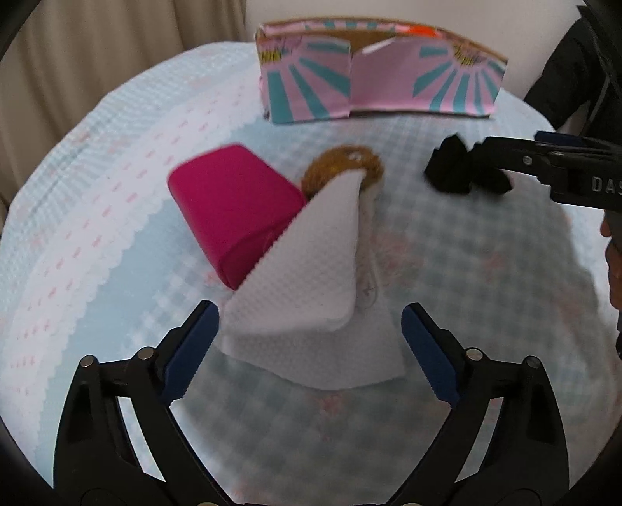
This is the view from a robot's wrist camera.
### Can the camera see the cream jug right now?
no

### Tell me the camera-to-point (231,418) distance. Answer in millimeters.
101 mm

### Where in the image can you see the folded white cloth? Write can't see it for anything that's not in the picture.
(307,280)

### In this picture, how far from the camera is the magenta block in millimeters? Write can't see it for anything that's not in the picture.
136 mm

